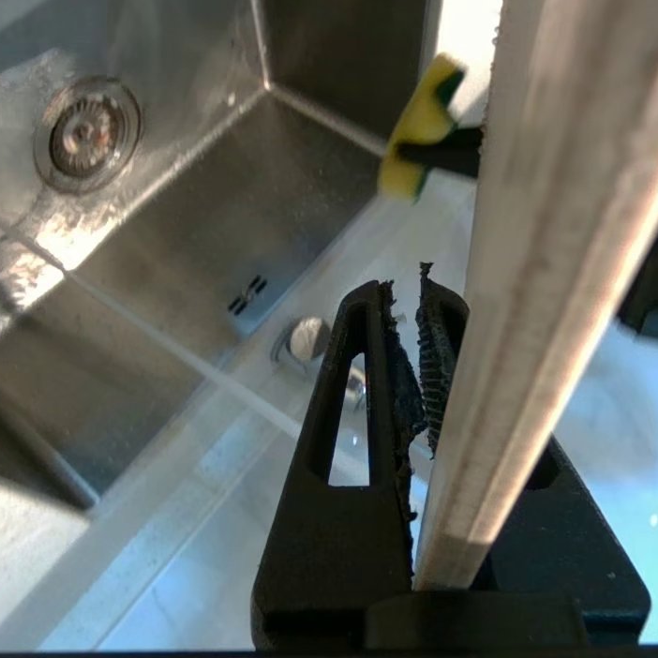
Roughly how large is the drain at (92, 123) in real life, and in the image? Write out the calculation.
Physical size ≈ 11.3 cm
Endpoints: (59, 190), (114, 80)
Size in the image = sqrt((114 - 59)^2 + (190 - 80)^2) = 123 px
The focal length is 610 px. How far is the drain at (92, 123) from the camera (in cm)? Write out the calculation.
Depth = focal length * physical size / size in the image = 610 * 11.3 / 123 = 56.0 cm
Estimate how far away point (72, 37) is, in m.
0.476
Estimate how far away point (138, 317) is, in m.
0.607
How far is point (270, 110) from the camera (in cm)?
73.3
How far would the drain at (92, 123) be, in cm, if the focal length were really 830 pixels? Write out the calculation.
Depth = focal length * physical size / size in the image = 830 * 11.3 / 123 = 76.3 cm
